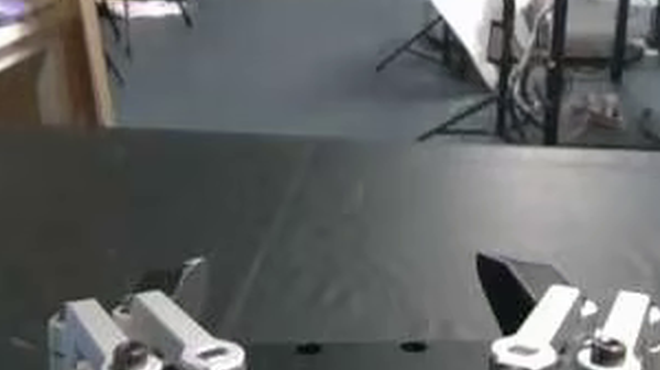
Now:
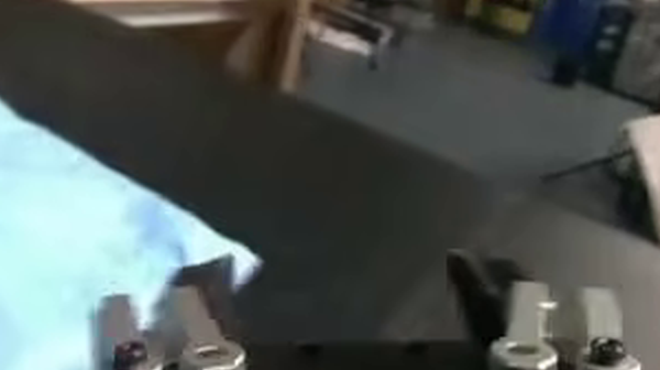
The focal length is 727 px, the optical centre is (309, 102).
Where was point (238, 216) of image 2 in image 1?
[88, 269]
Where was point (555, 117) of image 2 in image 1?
[369, 8]
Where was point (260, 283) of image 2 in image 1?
hidden
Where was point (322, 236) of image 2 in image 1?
[161, 256]
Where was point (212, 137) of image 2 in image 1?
[44, 204]
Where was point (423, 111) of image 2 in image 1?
[250, 48]
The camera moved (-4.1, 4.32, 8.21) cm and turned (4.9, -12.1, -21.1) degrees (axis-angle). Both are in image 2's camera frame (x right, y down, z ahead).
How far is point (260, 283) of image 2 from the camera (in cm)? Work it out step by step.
Match in image 1: hidden, so can't triangulate
Depth ≈ 33.1 cm
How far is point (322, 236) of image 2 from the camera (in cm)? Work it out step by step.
Match in image 1: (161, 256)
Lens distortion: small
Without the rotation = (161, 256) rotated by (-4.9, 12.1, 21.1) degrees = (256, 280)
Disparity in x = 256 - 322 = -66 px
Pixels from centre = 256 - 309 = -53 px
Depth = (focal length · move right - pixels from centre · move ahead) / disparity = (727 · (-4.1) - (-53) · 8.21) / (-66) = (-2980.7 - (-435.13)) / (-66) = -2545.57 / (-66) = 38.6 cm
